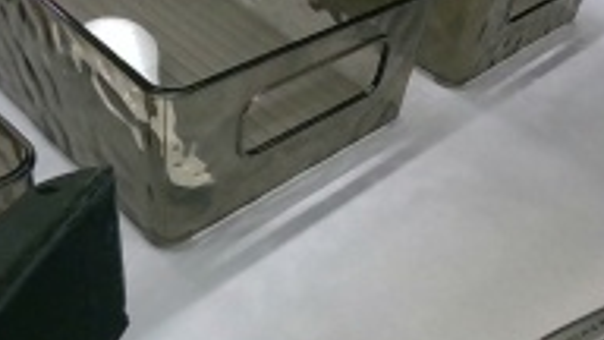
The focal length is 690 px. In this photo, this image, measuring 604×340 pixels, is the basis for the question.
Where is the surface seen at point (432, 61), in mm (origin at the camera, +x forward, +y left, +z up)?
(375, -73, 60)

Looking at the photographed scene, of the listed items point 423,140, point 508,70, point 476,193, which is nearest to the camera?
point 476,193

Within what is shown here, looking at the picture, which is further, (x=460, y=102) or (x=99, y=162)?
(x=460, y=102)

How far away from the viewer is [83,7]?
38.3cm

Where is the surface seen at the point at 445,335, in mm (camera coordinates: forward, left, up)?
(253, -54, -61)

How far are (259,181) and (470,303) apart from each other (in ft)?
0.319

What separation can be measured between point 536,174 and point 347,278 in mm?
122

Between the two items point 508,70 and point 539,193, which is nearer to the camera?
point 539,193

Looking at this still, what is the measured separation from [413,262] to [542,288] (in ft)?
0.176

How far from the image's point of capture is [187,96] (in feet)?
0.717

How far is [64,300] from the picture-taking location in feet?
0.262

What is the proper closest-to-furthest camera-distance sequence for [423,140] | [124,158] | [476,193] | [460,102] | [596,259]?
1. [124,158]
2. [596,259]
3. [476,193]
4. [423,140]
5. [460,102]

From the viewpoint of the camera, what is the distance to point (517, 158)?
338mm

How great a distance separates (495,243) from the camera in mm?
291

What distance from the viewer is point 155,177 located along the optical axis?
242 mm

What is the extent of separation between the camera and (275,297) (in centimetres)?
25.7

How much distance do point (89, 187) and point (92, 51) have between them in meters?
0.156

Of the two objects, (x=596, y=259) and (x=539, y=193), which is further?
(x=539, y=193)

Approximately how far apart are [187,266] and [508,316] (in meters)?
0.125

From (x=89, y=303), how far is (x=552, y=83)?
358 mm

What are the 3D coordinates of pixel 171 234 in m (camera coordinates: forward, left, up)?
(0.262, 0.049, -0.024)

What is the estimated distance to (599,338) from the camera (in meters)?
0.259

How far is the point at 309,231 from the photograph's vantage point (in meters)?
0.284
